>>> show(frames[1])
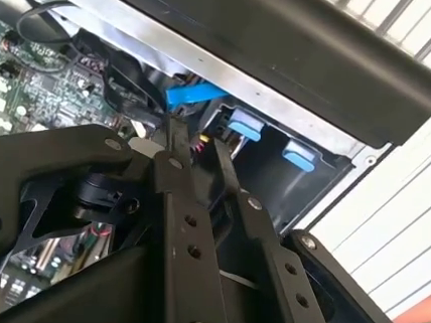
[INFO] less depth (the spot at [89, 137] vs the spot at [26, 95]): The spot at [89, 137]
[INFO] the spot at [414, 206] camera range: 40 cm
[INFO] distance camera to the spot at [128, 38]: 23 cm
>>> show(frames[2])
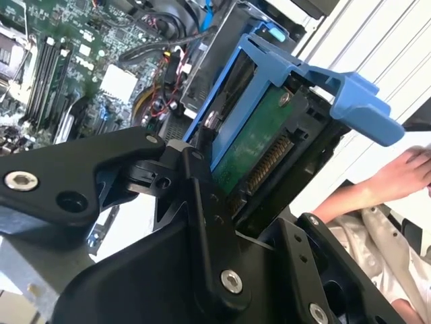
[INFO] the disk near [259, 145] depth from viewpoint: 11 cm
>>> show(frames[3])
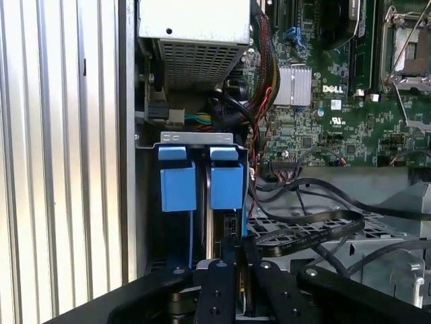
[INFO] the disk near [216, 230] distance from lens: 17 cm
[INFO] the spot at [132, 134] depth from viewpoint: 14 cm
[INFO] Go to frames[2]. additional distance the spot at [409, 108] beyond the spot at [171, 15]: 8 cm
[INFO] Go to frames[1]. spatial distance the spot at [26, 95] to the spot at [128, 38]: 16 cm
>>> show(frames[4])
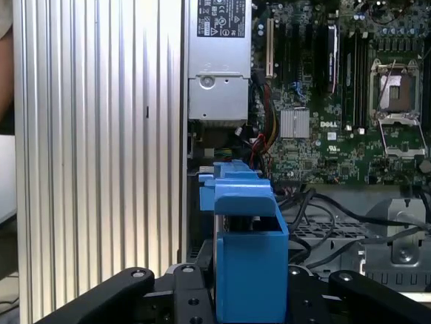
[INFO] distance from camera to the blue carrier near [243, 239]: 10 cm
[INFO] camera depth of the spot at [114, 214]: 47 cm
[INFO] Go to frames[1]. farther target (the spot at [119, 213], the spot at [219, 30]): The spot at [219, 30]
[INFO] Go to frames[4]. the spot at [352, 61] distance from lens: 44 cm
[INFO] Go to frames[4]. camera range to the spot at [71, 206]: 46 cm
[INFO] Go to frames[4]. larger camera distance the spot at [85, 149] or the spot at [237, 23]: The spot at [85, 149]
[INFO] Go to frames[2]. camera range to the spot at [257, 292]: 7 cm
